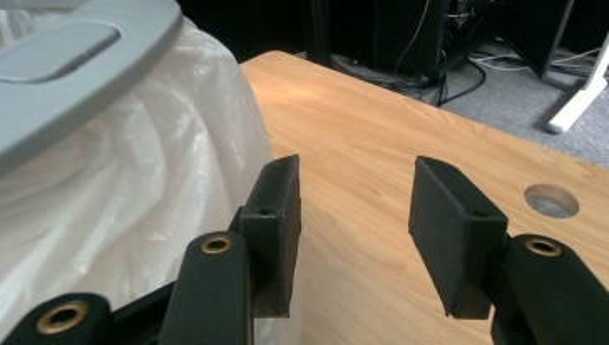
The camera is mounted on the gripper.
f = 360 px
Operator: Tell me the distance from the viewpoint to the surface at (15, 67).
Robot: 9.7 centimeters
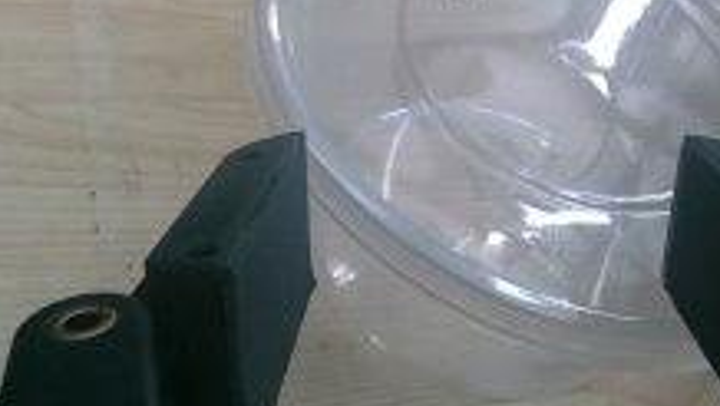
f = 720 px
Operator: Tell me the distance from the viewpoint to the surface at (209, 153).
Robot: 18.5 centimeters
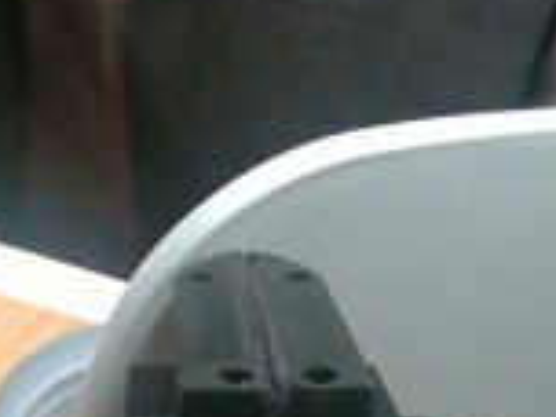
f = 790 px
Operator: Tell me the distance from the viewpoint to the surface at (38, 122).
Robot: 160.7 centimeters
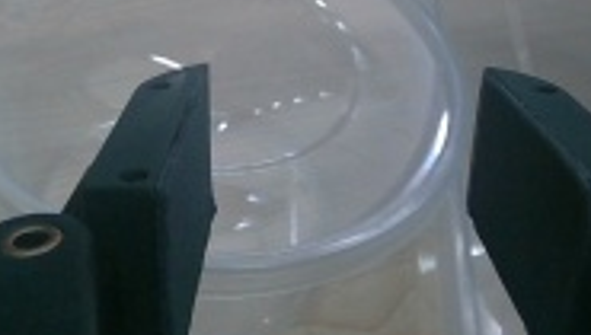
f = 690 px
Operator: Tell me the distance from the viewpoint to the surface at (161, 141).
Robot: 8.2 centimeters
